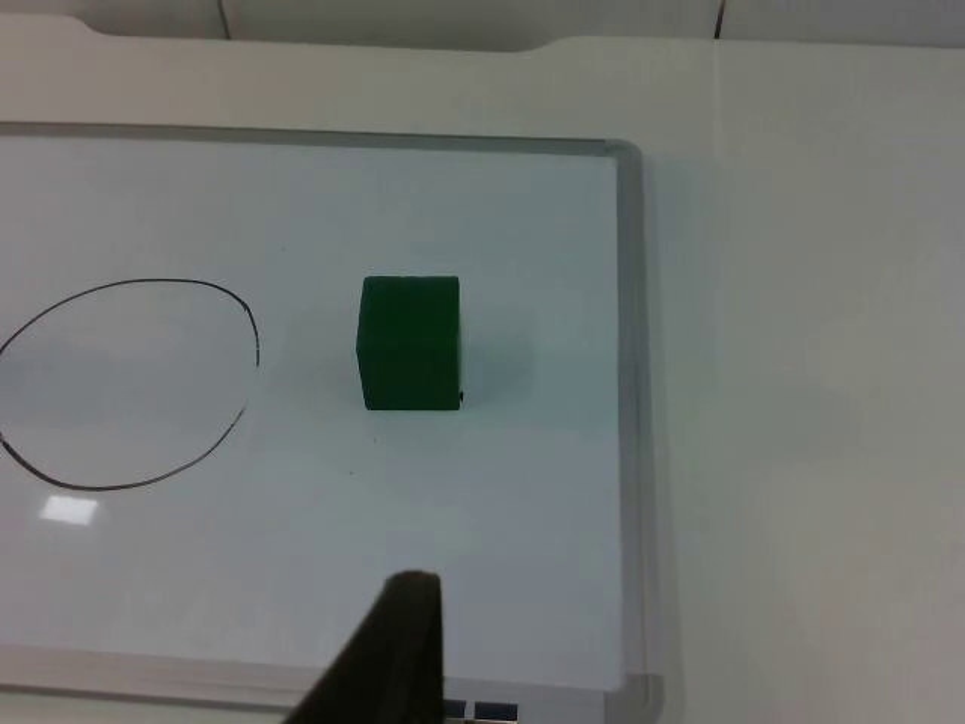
1. Width across the green cube, please. Use m. Leave out the unit.
0.049
2. Estimate the camera's range to the green cube. Use m. Leave out the unit.
0.432
3. distance from the green cube at (409, 341) to the circle at (122, 385), in m? Leave out the unit.
0.166
